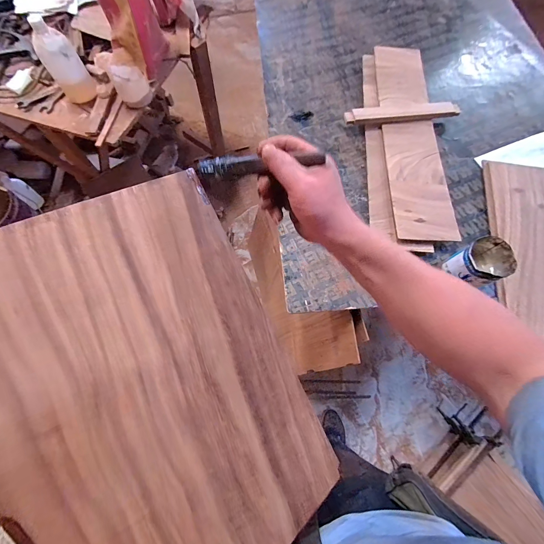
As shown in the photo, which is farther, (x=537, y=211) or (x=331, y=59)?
(x=331, y=59)

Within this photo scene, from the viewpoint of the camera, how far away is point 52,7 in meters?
0.915

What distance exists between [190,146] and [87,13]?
2.458ft

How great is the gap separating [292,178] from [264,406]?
0.891ft

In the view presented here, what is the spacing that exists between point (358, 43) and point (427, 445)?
1527mm

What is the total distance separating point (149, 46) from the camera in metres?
0.898

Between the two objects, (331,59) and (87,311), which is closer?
(87,311)

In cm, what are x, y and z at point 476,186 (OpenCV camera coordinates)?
(51.5, -21.6, 70.0)

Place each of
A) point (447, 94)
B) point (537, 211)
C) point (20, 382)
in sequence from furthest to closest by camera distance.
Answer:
point (447, 94)
point (537, 211)
point (20, 382)

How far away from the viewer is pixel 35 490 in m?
0.244

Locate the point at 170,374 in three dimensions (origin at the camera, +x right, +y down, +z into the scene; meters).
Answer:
(-0.108, 0.109, 0.299)

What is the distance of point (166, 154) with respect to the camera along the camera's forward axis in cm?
165.1

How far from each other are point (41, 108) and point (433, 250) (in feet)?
3.932

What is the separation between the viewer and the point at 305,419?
38.2 centimetres

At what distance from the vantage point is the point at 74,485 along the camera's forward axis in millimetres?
256

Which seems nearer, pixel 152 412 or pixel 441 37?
pixel 152 412

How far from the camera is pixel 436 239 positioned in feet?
2.016

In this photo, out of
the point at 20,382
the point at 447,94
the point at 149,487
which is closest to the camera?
the point at 20,382

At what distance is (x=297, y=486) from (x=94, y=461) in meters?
0.245

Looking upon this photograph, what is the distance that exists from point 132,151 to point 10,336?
158.3 centimetres

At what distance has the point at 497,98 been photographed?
81.0 cm

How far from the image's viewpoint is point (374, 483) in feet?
1.826

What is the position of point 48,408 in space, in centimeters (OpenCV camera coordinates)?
(-20.0, 12.2, 25.2)
